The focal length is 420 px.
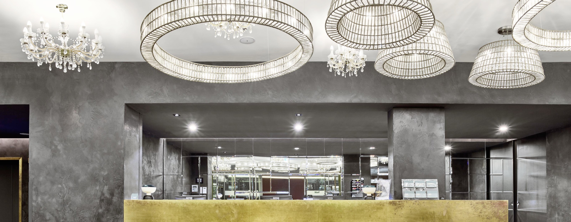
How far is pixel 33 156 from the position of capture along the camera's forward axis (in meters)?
6.26

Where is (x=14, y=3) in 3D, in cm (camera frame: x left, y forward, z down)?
(288, 443, -114)

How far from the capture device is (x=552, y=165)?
33.2 feet

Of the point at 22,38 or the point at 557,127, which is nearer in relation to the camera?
the point at 22,38

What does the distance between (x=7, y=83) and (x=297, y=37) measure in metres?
5.43

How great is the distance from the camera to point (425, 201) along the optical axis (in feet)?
18.7

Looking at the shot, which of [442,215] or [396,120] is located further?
[396,120]

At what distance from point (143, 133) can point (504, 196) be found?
35.8ft

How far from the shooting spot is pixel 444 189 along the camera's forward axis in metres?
6.54

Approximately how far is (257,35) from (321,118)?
310 centimetres

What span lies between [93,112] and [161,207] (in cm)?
187

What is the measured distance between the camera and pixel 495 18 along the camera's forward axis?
193 inches

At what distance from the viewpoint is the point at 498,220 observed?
5.62 metres

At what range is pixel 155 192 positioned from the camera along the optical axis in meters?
11.9

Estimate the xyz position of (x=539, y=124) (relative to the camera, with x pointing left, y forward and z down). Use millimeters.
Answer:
(-5490, 9023, 284)

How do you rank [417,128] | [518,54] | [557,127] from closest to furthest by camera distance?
[518,54] < [417,128] < [557,127]

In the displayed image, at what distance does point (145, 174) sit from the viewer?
1105cm

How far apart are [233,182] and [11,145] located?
20.1 feet

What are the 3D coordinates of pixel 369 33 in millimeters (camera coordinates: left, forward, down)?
(-658, 3262, -605)

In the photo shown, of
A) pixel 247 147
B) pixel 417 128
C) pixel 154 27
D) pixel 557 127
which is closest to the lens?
pixel 154 27

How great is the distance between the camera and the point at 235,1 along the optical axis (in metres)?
2.65

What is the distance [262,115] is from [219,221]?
2558 mm
